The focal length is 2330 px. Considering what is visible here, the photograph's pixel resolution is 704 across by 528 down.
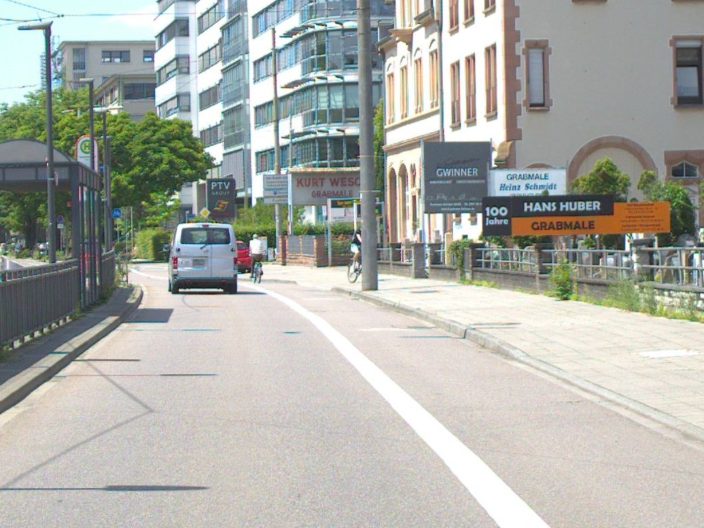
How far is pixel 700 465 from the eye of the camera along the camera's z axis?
15.6 meters

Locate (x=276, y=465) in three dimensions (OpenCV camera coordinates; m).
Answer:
(-0.49, 1.30, 15.16)

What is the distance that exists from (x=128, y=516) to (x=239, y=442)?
15.4 feet

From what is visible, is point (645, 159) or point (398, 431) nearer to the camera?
point (398, 431)

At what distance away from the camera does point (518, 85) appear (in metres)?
73.1

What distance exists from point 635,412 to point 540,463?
4819 mm

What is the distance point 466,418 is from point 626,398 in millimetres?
2893

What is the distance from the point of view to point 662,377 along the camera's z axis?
24.9 meters

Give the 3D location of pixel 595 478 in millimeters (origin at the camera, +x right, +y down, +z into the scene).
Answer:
(1520, 1329, 14587)

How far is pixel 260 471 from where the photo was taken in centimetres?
1488

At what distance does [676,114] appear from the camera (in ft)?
238

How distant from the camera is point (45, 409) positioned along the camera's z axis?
2029 centimetres

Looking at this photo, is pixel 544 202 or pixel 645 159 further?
pixel 645 159

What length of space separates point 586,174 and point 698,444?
181ft

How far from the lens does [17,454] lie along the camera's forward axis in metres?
15.8

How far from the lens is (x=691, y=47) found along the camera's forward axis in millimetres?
72525

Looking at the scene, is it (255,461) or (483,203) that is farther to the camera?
(483,203)

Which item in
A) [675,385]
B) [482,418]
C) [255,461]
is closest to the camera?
[255,461]

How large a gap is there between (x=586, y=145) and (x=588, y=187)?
10.8m

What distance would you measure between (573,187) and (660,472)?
46.8 metres

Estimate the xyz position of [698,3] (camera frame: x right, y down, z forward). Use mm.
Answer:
(10768, -8070, 72732)

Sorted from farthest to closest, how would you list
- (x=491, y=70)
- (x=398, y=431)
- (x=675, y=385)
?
1. (x=491, y=70)
2. (x=675, y=385)
3. (x=398, y=431)

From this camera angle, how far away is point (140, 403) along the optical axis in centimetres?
2137
